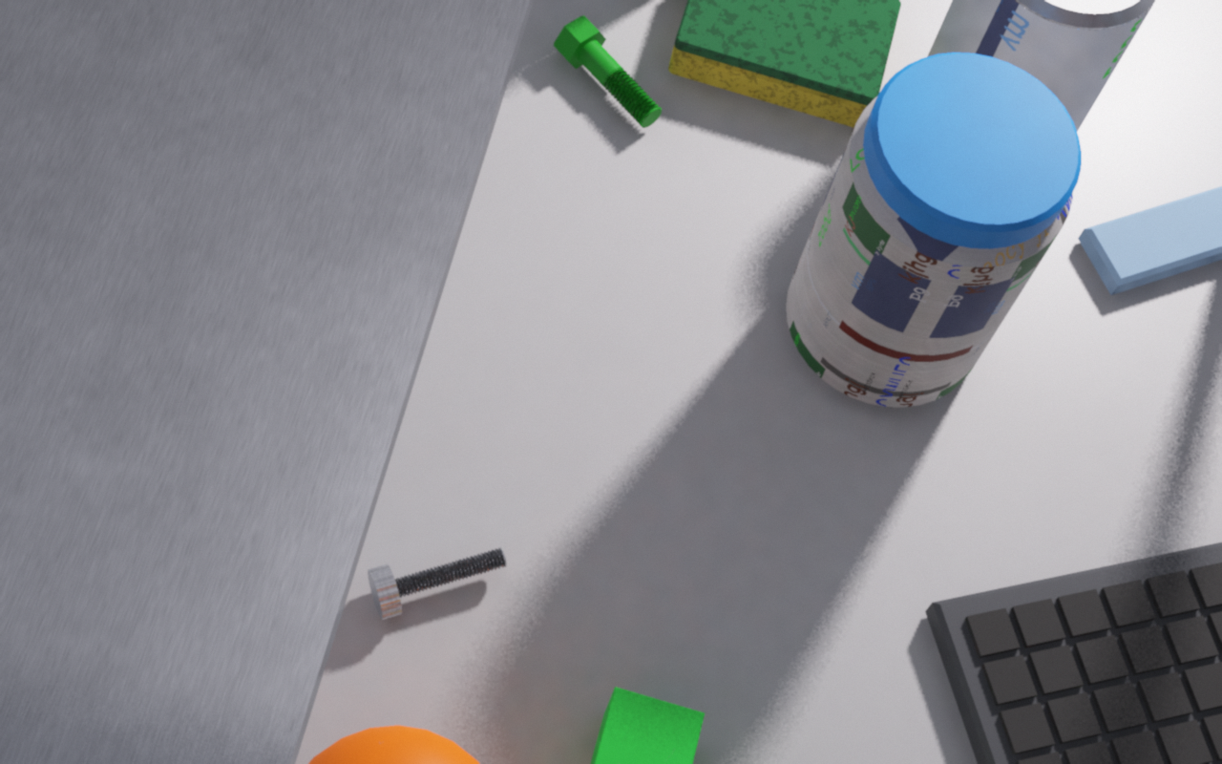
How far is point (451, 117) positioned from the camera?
155.6 cm

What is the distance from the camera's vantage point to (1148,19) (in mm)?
871

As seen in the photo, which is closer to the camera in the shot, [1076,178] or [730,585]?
[1076,178]

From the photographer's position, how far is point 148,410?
4.593ft

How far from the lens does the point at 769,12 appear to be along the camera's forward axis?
2.670 feet

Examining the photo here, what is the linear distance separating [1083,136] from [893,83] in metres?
0.21

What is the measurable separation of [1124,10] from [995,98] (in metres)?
0.10

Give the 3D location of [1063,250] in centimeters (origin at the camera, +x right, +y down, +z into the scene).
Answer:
(19.6, -5.7, 80.5)

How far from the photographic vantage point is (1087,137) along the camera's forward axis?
835mm

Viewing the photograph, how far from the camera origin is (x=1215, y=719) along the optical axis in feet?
2.28

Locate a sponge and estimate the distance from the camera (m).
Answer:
[790, 52], 0.805 m

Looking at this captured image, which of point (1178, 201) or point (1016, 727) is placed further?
point (1178, 201)

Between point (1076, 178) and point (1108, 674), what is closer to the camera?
point (1076, 178)

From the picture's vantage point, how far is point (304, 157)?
152.0 cm

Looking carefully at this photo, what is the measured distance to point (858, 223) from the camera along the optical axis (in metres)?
0.67

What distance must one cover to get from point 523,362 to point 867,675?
0.18 metres

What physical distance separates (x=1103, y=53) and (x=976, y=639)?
0.24 m

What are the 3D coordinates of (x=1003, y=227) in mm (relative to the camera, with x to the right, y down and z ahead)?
(135, -53, 640)
